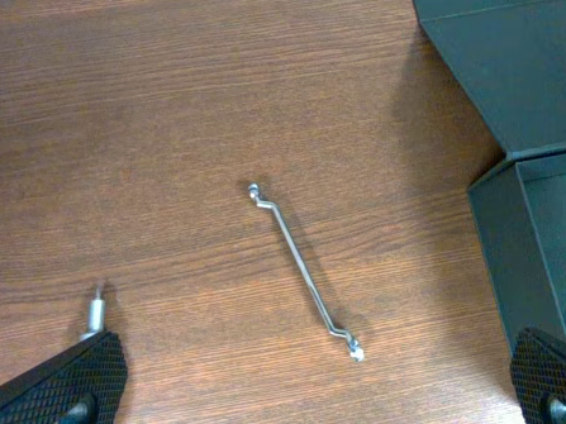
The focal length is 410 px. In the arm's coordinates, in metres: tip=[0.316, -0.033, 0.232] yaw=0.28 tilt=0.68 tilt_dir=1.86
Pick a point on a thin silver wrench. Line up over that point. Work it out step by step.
Thin silver wrench: pixel (338, 332)
Spot straight below the gripper: (321, 317)
Error right in the picture ≈ 0.013 m
Error up in the picture ≈ -0.010 m
Picture right, in the arm's axes = (cos(yaw), sin(yaw)) = (cos(0.28), sin(0.28)) = (0.961, 0.276)
Picture up, in the arm's axes = (-sin(yaw), cos(yaw)) = (-0.276, 0.961)
Move = error right × picture right + error up × picture up = 0.013 × (0.961, 0.276) + (-0.010) × (-0.276, 0.961) = (0.015, -0.006) m
Target = tip + move = (0.316, -0.033) + (0.015, -0.006) = (0.331, -0.039) m
Distance to move = √(0.015² + (-0.006)²) = 0.016 m
Lined up before moving (within 0.02 m)? 0.016 < 0.02, so yes
